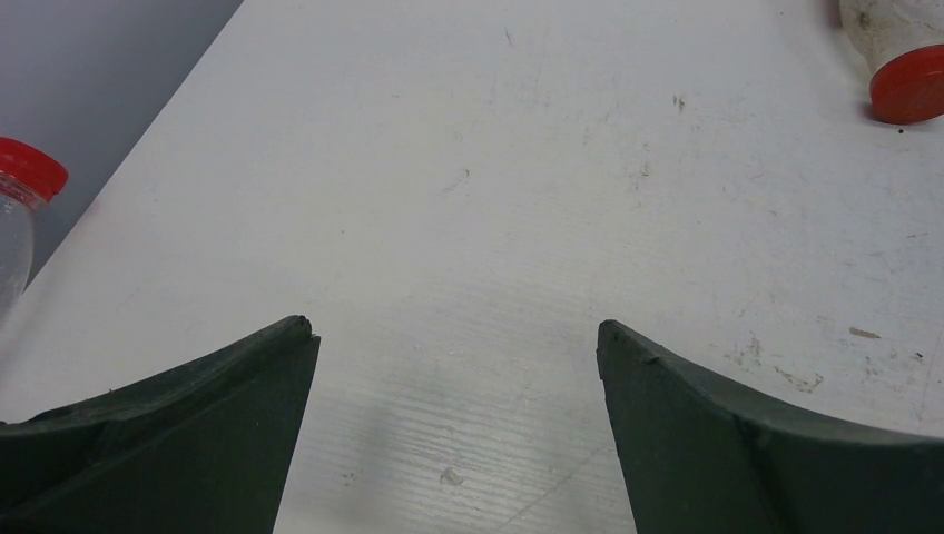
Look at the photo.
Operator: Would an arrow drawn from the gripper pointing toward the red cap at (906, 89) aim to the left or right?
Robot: right
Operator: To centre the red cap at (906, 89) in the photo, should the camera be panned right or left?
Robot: right
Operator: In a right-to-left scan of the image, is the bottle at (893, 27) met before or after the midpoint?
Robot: before
